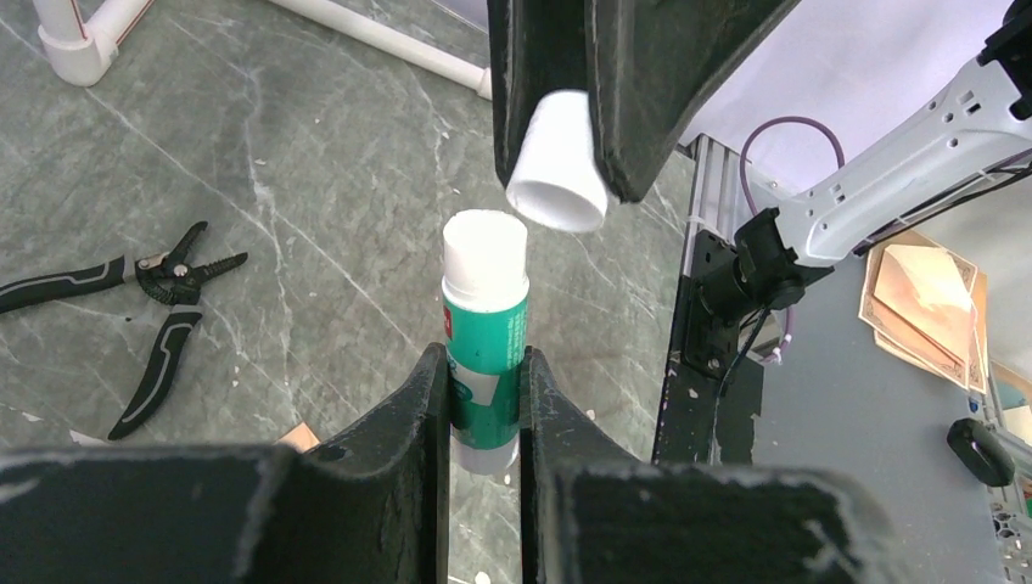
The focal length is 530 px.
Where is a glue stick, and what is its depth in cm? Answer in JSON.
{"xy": [484, 285], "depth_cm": 10.8}
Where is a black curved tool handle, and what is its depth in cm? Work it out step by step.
Position in the image: (152, 392)
Edge pixels: (128, 435), (191, 306)
Size in the image = √((191 - 128)² + (435 - 306)²) = 144 px
True size ≈ 9.7 cm
Depth = focal length × true size / size in the image = 530 × 9.7 / 144 = 35.7 cm
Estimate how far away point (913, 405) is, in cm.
70.5
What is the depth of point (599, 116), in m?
0.091
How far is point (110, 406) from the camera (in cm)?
35.5
